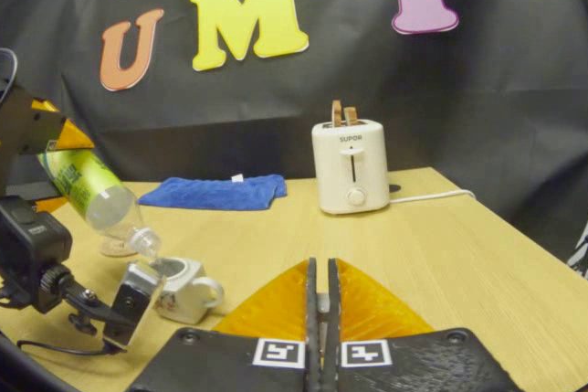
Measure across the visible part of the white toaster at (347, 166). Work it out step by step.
Real size ≈ 12.4 cm
Opposite edges: (315, 170), (386, 162)
Size in the image = √((386 - 315)² + (170 - 162)²) = 71 px
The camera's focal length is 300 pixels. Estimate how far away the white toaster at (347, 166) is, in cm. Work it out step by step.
Distance = focal length × real size / size in the image = 300 × 12.4 / 71 = 52.4 cm
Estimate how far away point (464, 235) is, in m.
0.365
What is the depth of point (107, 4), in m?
0.895
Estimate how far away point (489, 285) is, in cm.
23.7
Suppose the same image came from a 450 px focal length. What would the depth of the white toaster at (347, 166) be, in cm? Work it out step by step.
Distance = focal length × real size / size in the image = 450 × 12.4 / 71 = 78.6 cm
